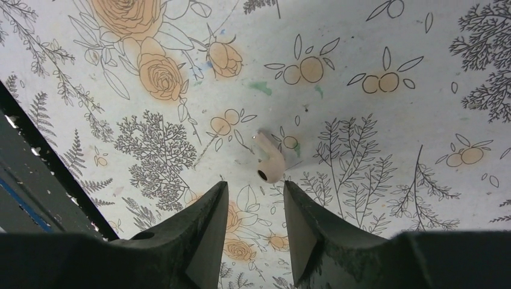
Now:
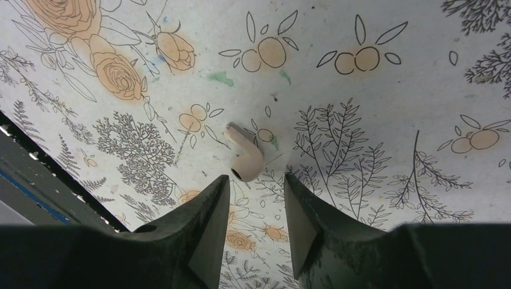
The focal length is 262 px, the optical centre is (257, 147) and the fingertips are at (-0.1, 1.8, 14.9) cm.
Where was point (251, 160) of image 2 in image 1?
[275, 164]
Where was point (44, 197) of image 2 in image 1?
[29, 198]
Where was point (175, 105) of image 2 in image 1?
[210, 108]
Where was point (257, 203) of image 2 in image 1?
[267, 209]
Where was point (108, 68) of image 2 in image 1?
[152, 68]
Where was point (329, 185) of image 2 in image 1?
[340, 192]
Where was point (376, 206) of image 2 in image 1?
[378, 214]
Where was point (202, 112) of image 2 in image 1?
[235, 117]
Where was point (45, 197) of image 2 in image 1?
[31, 198]
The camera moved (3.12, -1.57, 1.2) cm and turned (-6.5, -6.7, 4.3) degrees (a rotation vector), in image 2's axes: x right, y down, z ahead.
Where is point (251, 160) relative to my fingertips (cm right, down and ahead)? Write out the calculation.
Match in image 1: (275, 164)
Lens distortion: small
Without the rotation = (275, 164) rotated by (6.5, 6.7, -4.3) degrees = (306, 132)
Parallax in x = 306 - 251 = 55 px
Pixels from centre = 306 - 257 = 49 px
Depth = (focal length * move right - pixels from centre * move ahead) / parallax = (262 * 3.12 - 49 * 1.2) / 55 = (817.44 - 58.8) / 55 = 758.64 / 55 = 13.8 cm
Right of the camera = (x - centre x) * depth / focal length = (251 - 257) * 13.8 / 262 = -0.3 cm
Down from the camera = (y - centre y) * depth / focal length = (160 - 147) * 13.8 / 262 = 0.7 cm
Offset = (right, down, depth) - fingertips = (-0.3, 0.7, 13.8) - (-0.1, 1.8, 14.9) = (-0.2, -1.1, -1.1) cm
If I closed now, would that point be between the fingertips? maybe
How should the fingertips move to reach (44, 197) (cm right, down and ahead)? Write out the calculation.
Match in image 1: (29, 198)
Lens distortion: small
Without the rotation = (29, 198) rotated by (6.5, 6.7, -4.3) degrees = (84, 179)
Parallax in x = 84 - 44 = 40 px
Pixels from centre = 84 - 257 = -173 px
Depth = (focal length * move right - pixels from centre * move ahead) / parallax = (262 * 3.12 - (-173) * 1.2) / 40 = (817.44 - (-207.6)) / 40 = 1025.04 / 40 = 25.6 cm
Right of the camera ≈ -21.2 cm
Down from the camera ≈ 4.9 cm
Offset = (right, down, depth) - fingertips = (-21.2, 4.9, 25.6) - (-0.1, 1.8, 14.9) = (-21.1, 3.1, 10.7) cm
If I closed now, would that point be between the fingertips? no
